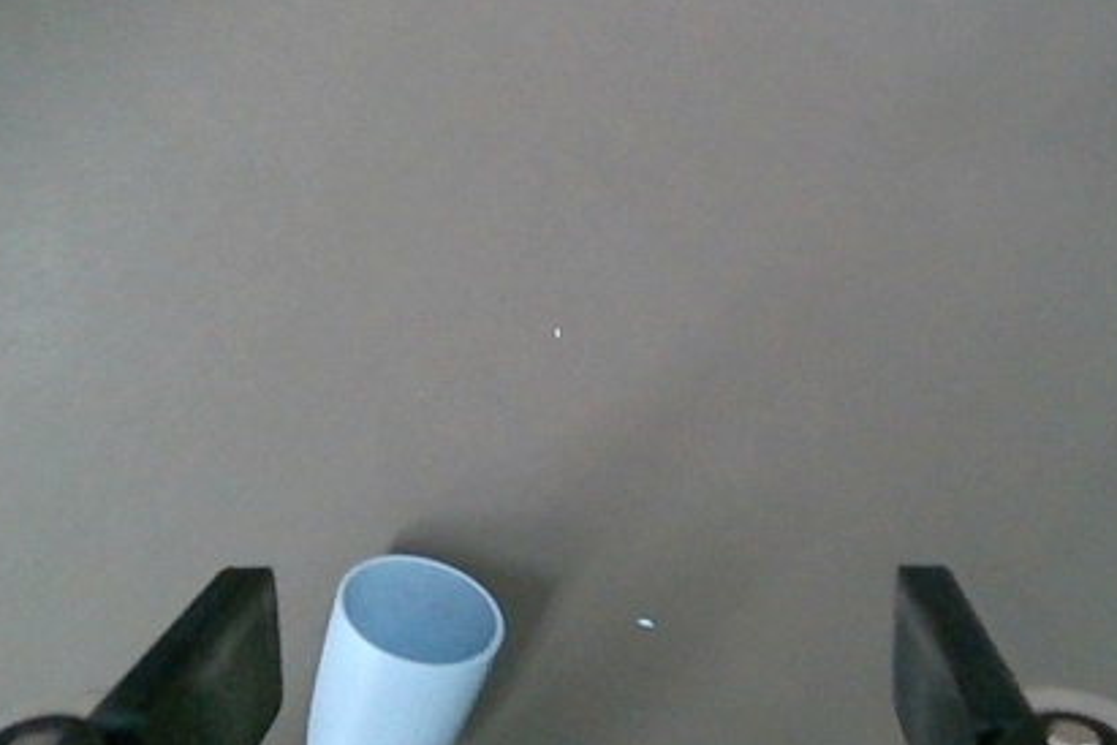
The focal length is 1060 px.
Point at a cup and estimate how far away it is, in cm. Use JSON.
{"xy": [400, 664], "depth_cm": 43.7}
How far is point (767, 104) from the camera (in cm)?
50.7
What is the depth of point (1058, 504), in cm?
55.2
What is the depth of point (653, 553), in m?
0.542
